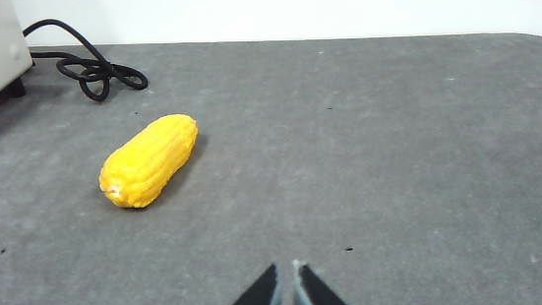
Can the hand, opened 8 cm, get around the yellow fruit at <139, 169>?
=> yes
